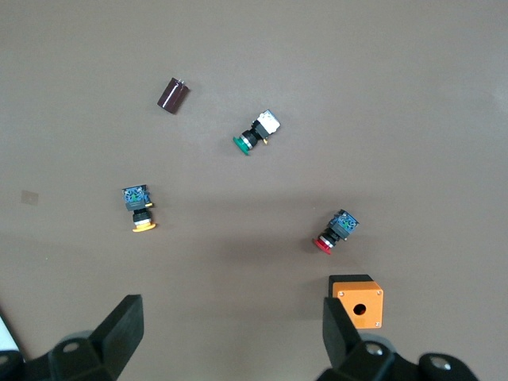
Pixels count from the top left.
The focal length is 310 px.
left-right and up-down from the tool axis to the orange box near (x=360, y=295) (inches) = right by 7.4; down by 6.0
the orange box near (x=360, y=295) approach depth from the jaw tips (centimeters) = 33.0
